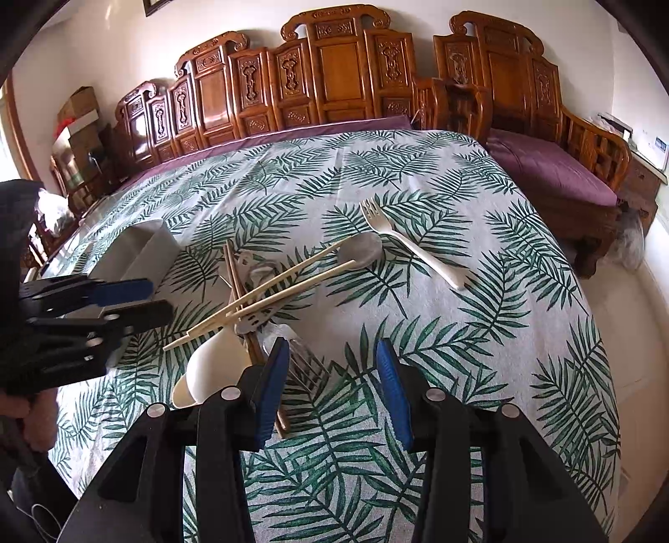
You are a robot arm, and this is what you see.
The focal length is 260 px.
[request] Estimate the distance from the camera to the spot at (274, 392). No need to be exact. Tell me briefly.
[reply] Approximately 9 cm.
[request] Is the spot at (344, 147) further away from the camera than the spot at (361, 317)? Reply YES or NO.
[reply] YES
[request] What distance separates the spot at (274, 392) from the spot at (231, 370)? No need to be exact. Answer in a sentence.
[reply] It's about 10 cm.
[request] From where the camera is, is the spot at (480, 258) the more distant one compared to the spot at (351, 418)? Reply YES or NO.
[reply] YES
[request] Taking depth into account, what's the distance between the spot at (361, 317) and the spot at (480, 258)? No need to be exact. Answer in a sentence.
[reply] They're about 14 cm apart.
[request] How far from the camera would you say the spot at (231, 370) is? No need to be exact. Tell me briefly.
[reply] Estimated at 17 cm.
[request] What distance is the spot at (335, 344) from the camera at? No need to be exact. Answer in a sentence.
[reply] I'd estimate 20 cm.
[request] distance from the spot at (344, 147) to the spot at (351, 418)? No need to be exact. Tell me briefly.
[reply] Looks like 50 cm.
